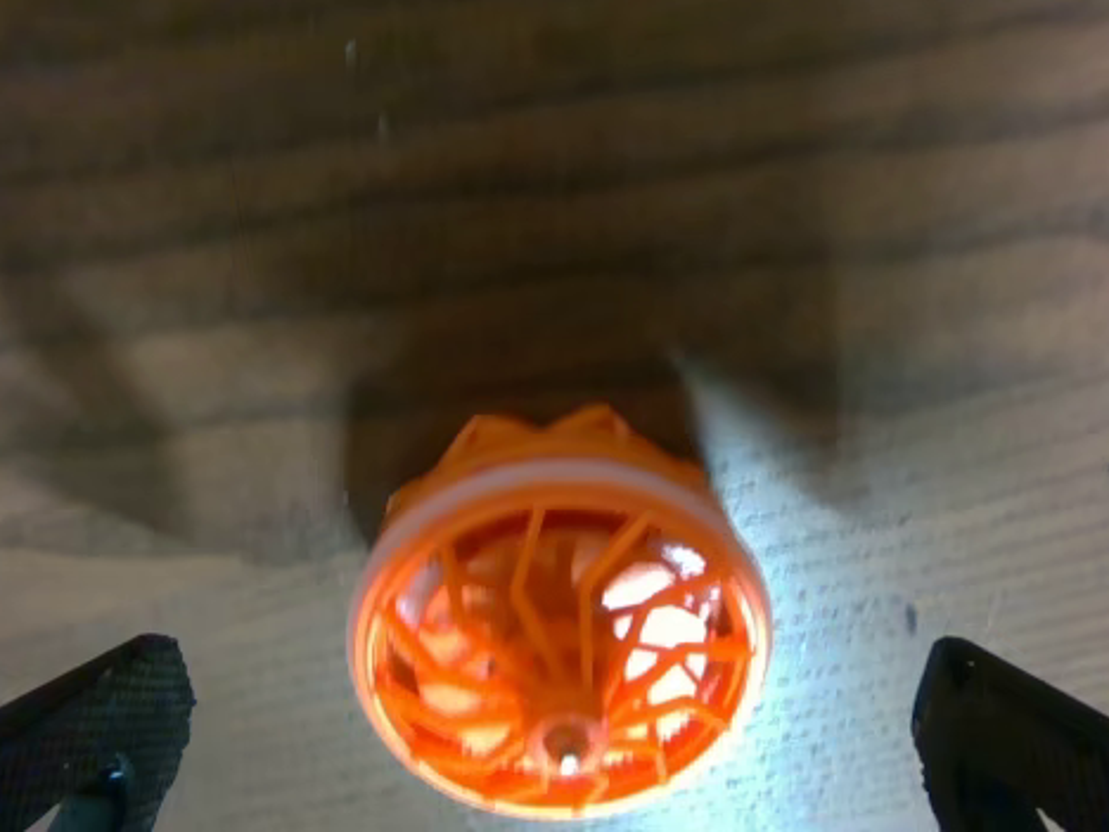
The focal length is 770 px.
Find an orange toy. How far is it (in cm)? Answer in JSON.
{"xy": [562, 615], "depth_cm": 8.8}
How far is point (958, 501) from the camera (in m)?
0.114
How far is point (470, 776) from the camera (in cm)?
9.9
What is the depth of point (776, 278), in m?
0.101
